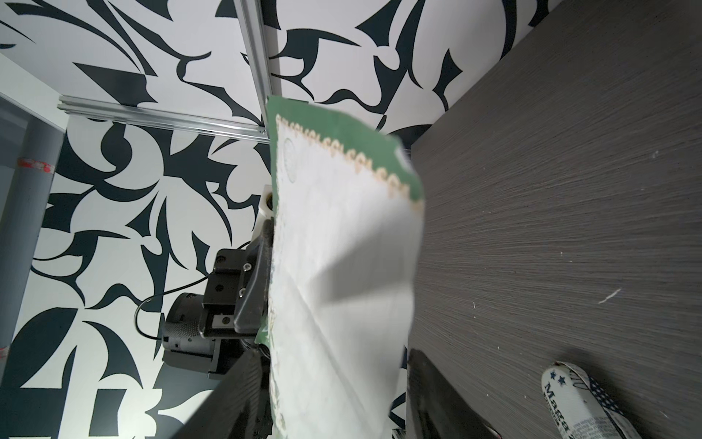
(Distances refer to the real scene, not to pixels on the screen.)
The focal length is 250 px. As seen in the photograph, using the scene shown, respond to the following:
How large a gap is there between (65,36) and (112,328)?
1.893ft

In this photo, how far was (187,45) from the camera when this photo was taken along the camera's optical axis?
1.489ft

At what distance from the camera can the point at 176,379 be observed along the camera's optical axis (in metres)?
0.596

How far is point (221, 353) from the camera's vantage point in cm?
25.4

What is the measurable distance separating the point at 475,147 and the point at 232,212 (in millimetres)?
596

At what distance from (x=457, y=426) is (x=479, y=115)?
494 mm

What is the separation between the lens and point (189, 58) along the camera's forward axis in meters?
0.484

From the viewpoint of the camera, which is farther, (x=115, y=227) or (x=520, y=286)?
(x=115, y=227)

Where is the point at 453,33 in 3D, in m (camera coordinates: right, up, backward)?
(0.184, 0.278, -0.388)

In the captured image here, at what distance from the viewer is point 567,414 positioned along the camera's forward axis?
0.231 m

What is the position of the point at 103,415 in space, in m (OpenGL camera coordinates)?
(-0.538, -0.415, -0.561)

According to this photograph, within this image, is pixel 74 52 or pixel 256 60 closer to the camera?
pixel 256 60

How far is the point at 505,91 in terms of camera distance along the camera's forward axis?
0.386m

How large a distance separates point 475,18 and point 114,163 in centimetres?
85.3

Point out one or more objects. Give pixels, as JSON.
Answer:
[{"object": "letter paper", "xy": [342, 285]}]

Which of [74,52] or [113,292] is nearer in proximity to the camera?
[74,52]

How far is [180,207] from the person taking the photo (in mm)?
658

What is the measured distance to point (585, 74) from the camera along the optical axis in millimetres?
273
